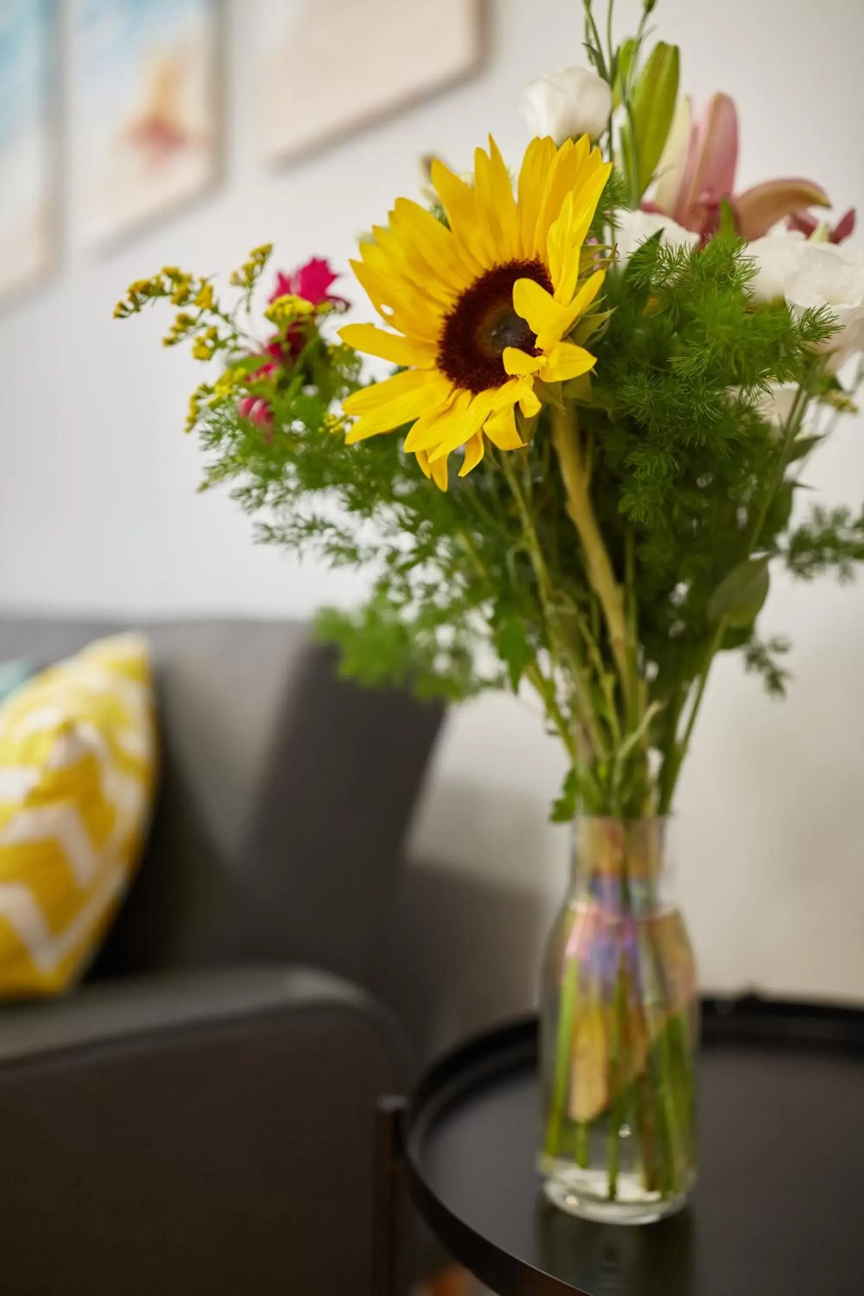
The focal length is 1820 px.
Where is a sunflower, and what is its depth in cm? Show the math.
Position in the image: (477, 302)
Endpoints: (407, 450), (565, 141)
Size in the image = √((565 - 407)² + (450 - 141)²) = 347 px
Physical size ≈ 15.6 cm
Depth = focal length · physical size / size in the image = 1820 · 15.6 / 347 = 81.8 cm
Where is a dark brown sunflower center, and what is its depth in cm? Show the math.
Position in the image: (487, 327)
Endpoints: (455, 385), (523, 261)
Size in the image = √((523 - 455)² + (385 - 261)²) = 141 px
Physical size ≈ 6.4 cm
Depth = focal length · physical size / size in the image = 1820 · 6.4 / 141 = 82.6 cm
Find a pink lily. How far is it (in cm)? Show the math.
Position in the image: (715, 176)
Endpoints: (667, 144), (827, 206)
Size in the image = √((827 - 667)² + (206 - 144)²) = 172 px
Physical size ≈ 8.7 cm
Depth = focal length · physical size / size in the image = 1820 · 8.7 / 172 = 92.1 cm
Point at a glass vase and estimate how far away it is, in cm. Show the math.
Position in the image: (619, 1032)
Endpoints: (619, 822), (619, 1222)
Size in the image = 1222 - 822 = 400 px
Physical size ≈ 20.9 cm
Depth = focal length · physical size / size in the image = 1820 · 20.9 / 400 = 95.1 cm
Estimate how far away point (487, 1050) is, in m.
1.13
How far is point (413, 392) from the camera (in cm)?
82.3
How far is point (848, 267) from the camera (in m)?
0.84
